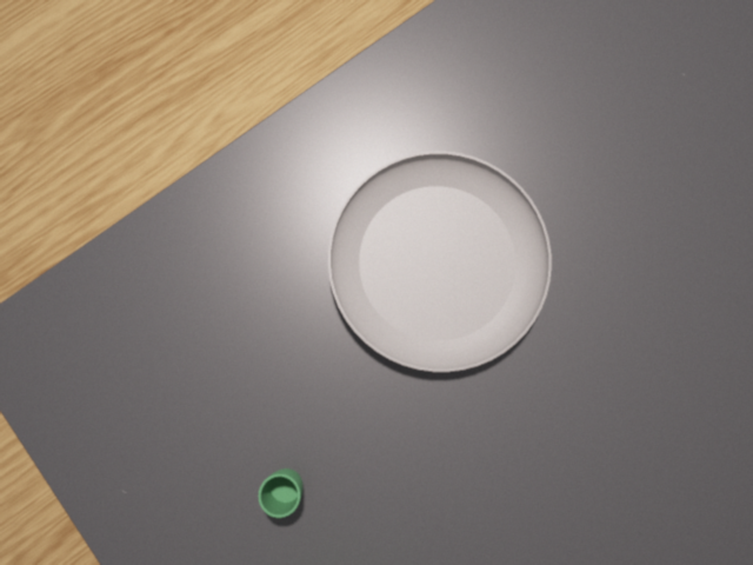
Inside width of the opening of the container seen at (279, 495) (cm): 2.9
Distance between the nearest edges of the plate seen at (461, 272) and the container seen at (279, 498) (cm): 12.0
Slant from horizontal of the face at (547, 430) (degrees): 0
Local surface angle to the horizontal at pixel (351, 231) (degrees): 24
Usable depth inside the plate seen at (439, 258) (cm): 1.9
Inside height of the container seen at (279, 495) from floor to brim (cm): 3.5
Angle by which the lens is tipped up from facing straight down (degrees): 8
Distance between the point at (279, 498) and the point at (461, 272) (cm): 24.8
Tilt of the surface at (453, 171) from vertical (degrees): 64
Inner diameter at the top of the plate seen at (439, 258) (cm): 18.7
